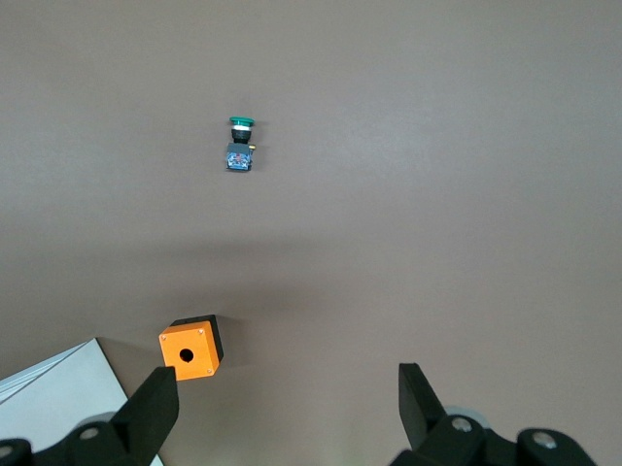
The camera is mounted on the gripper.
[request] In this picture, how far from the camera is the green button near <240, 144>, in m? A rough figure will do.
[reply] It's roughly 0.57 meters from the lens.
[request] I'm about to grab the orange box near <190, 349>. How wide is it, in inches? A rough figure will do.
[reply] About 3 inches, judging by the image.
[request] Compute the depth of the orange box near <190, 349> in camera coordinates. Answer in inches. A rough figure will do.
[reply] Looks like 23 inches.
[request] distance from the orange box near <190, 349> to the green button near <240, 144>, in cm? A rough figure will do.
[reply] Looks like 32 centimeters.
